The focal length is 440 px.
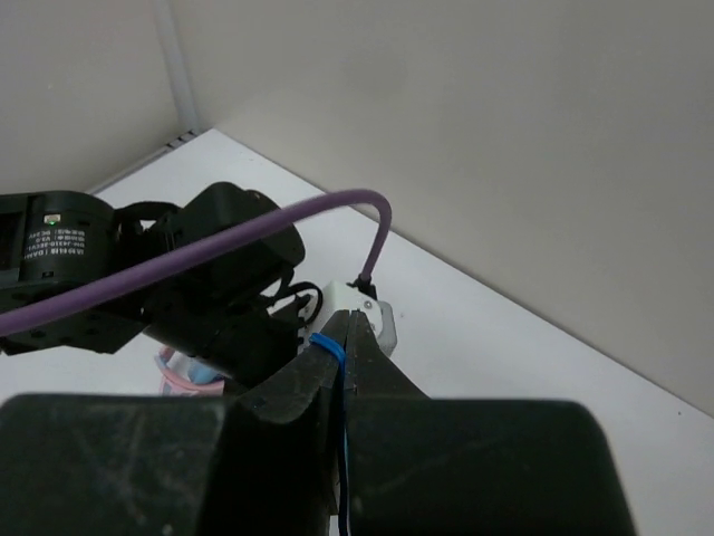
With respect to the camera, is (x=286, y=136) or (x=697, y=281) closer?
(x=697, y=281)

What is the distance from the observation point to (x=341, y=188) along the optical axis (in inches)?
32.71

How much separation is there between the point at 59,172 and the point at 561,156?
32.13 inches

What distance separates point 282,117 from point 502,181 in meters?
0.42

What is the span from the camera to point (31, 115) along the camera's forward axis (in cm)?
68.2

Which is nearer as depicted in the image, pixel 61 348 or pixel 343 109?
pixel 61 348

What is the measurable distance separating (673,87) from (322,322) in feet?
1.39

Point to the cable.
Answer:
[325, 345]

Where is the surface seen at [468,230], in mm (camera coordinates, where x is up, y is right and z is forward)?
(56, 165, 716)

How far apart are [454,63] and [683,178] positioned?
29.7cm

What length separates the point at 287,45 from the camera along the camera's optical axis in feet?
2.26

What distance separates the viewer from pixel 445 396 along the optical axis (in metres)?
0.63

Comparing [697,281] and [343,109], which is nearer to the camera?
[697,281]

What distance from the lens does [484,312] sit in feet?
2.40

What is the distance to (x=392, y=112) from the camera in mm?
654

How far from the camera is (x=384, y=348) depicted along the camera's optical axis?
0.972 ft

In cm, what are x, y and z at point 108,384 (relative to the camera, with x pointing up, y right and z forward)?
(-16.0, -34.4, 57.8)

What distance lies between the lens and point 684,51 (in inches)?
16.31
